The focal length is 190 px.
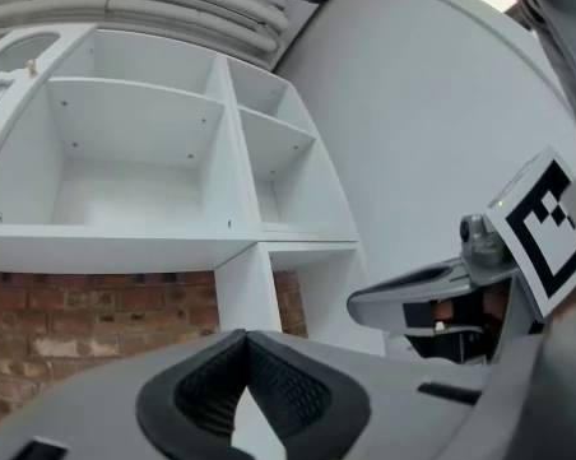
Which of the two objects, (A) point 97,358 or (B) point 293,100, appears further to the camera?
(B) point 293,100

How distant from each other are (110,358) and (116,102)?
584 millimetres

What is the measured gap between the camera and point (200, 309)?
1.517ft

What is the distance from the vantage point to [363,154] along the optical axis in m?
0.83

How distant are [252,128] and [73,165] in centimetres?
49.3

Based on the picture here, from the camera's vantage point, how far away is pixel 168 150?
0.43m

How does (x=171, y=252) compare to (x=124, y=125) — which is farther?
(x=124, y=125)

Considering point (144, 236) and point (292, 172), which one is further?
point (292, 172)

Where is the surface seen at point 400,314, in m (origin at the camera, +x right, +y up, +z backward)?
(0.081, -0.057, -0.123)

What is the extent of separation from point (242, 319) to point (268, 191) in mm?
476

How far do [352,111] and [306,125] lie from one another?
439mm

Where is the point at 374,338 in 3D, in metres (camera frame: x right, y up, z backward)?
(0.206, -0.242, -0.401)

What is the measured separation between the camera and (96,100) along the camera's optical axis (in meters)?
0.22

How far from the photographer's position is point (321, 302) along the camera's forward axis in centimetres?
52.4

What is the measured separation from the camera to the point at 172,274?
44.6 centimetres

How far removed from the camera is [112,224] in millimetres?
335

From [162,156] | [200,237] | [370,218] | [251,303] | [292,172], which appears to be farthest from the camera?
[370,218]

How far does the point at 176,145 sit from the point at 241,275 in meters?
0.38

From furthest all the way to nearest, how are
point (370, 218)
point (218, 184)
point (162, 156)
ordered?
1. point (370, 218)
2. point (162, 156)
3. point (218, 184)

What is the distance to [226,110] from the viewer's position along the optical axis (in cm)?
36.6

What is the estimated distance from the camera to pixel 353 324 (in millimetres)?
443

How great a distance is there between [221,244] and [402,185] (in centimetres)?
72.2

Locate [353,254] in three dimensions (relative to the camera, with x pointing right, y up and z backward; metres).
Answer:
(0.158, -0.057, -0.462)
